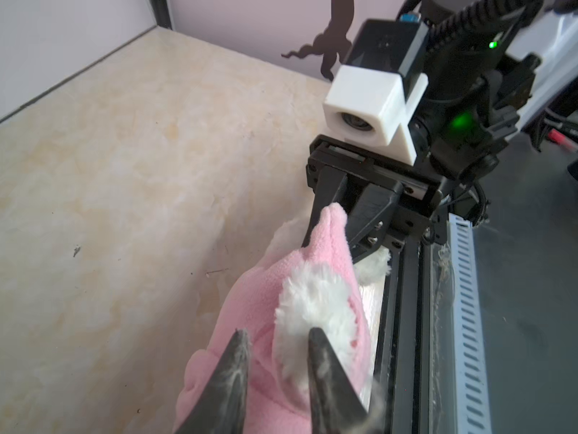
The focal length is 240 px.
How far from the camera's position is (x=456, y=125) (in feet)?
0.786

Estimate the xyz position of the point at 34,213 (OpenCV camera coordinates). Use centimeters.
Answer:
(-37.0, -0.5, 32.8)

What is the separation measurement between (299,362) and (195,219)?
307mm

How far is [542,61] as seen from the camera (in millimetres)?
209

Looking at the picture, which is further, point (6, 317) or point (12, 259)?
point (12, 259)

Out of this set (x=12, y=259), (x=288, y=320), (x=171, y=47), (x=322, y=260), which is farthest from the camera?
(x=171, y=47)

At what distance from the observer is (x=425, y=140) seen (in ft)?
0.666

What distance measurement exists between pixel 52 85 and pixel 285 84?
512mm

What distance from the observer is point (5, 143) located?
0.378m

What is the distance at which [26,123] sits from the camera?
1.324 ft

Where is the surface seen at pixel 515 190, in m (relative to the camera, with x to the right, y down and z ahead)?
(0.440, -0.050, 0.498)

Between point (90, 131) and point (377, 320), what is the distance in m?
0.559

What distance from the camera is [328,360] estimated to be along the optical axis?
7.7cm

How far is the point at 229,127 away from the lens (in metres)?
0.476

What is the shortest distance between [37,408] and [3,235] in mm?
219

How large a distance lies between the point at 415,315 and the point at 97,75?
74.2 cm

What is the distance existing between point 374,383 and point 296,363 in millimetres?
249

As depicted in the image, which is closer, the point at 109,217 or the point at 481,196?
the point at 109,217

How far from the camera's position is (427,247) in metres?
0.400

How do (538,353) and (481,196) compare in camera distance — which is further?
(481,196)

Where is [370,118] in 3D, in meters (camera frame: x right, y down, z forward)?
(0.035, -0.041, 0.107)

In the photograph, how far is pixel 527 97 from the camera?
0.759 ft

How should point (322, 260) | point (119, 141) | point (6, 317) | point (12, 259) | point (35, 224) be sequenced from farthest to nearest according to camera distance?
point (119, 141) > point (35, 224) > point (12, 259) > point (6, 317) > point (322, 260)
